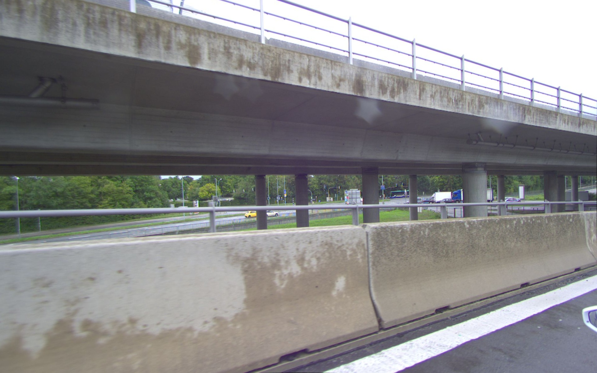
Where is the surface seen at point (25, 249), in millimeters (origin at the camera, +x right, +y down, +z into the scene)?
(-37538, 7966, 41660)

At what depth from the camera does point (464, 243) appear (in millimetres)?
4143

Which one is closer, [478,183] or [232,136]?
[232,136]

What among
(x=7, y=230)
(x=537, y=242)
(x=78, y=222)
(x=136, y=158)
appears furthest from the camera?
(x=78, y=222)

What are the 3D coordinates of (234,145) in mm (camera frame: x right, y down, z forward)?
(-2056, -1268, 9461)

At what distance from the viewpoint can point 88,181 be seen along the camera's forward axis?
7323 cm

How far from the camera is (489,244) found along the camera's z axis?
4531 mm

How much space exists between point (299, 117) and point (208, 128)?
2.87m

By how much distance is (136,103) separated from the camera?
7.80m

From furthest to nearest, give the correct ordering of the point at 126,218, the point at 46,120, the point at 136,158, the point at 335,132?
1. the point at 126,218
2. the point at 136,158
3. the point at 335,132
4. the point at 46,120

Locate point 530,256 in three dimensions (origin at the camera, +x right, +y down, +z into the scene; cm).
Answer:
(384, 109, 511)

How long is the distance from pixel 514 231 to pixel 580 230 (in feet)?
9.17

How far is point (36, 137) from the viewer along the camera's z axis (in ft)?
22.9

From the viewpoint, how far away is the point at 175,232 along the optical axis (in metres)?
52.8

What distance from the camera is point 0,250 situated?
40.3 m

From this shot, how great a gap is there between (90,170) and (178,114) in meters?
15.9

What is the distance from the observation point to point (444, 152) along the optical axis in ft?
48.5

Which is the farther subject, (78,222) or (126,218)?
(126,218)

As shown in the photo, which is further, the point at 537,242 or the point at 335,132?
the point at 335,132

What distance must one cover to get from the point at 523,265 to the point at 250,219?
5751cm

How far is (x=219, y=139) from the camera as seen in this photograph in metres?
9.14

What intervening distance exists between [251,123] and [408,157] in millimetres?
7670

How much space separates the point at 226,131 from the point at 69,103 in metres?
3.87
